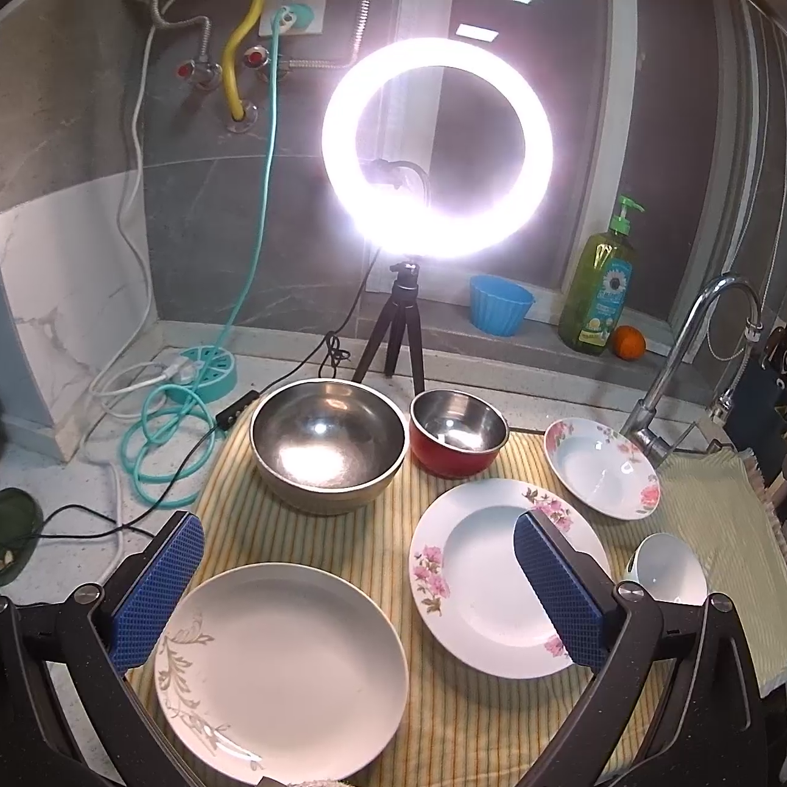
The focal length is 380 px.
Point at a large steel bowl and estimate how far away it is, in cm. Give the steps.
Location: (328, 441)
Edges: (251, 447), (407, 447)
Apparent size = 407 - 251 = 156 px
True size ~ 14.0 cm
Depth = focal length * true size / apparent size = 380 * 14.0 / 156 = 34.1 cm
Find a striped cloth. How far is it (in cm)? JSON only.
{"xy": [483, 716], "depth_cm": 20.2}
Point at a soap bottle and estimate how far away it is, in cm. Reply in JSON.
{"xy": [599, 290], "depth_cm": 49.2}
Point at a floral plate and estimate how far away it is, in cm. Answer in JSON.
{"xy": [596, 460], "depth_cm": 43.1}
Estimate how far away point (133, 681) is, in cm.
18.9
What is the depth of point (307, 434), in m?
0.374
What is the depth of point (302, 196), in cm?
45.3
